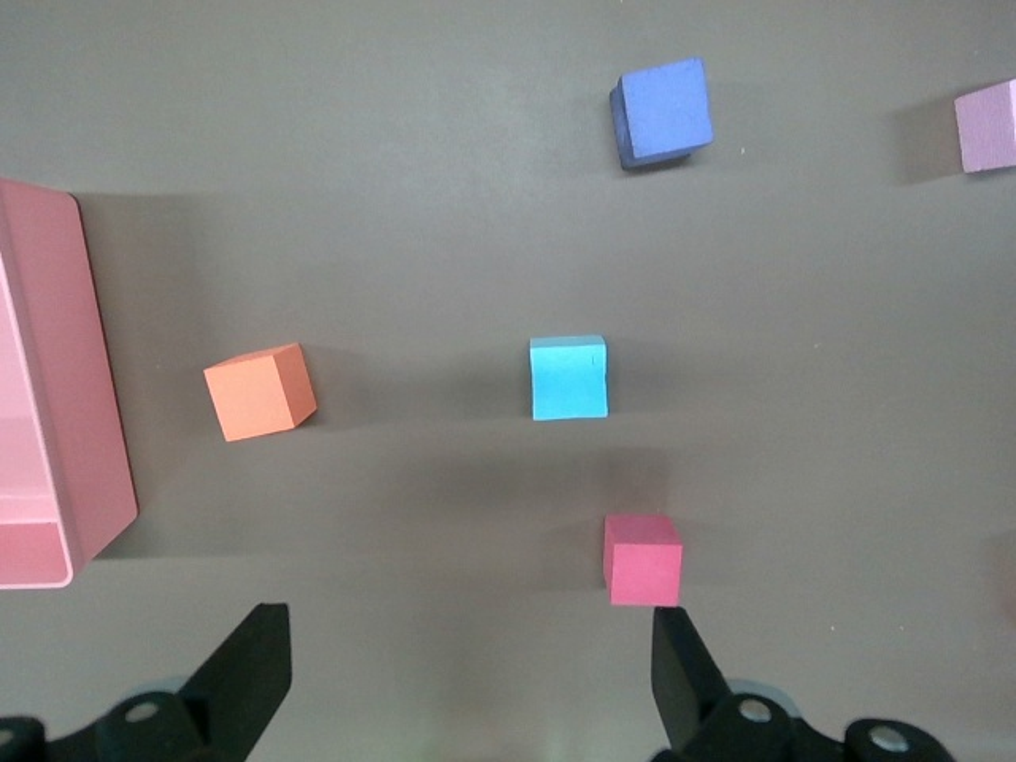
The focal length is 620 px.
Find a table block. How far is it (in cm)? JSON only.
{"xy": [262, 392], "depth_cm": 49.1}
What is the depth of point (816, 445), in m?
0.558
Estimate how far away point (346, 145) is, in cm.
50.3
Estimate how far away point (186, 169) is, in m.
0.510
